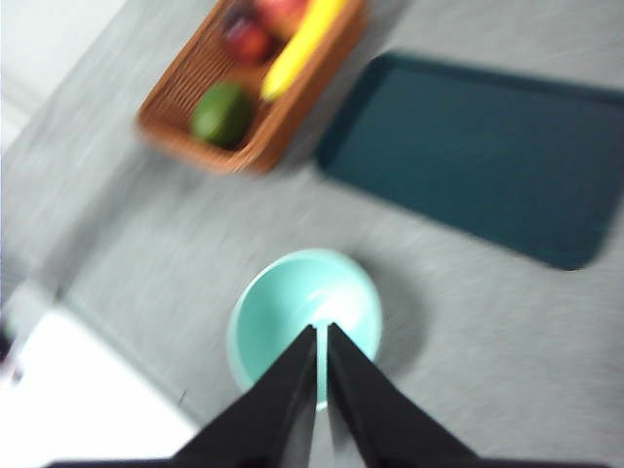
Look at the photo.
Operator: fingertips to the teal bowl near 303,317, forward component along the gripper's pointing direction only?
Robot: 22.9 centimeters
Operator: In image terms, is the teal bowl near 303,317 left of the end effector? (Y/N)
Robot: Y
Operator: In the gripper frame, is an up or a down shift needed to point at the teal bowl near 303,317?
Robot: down
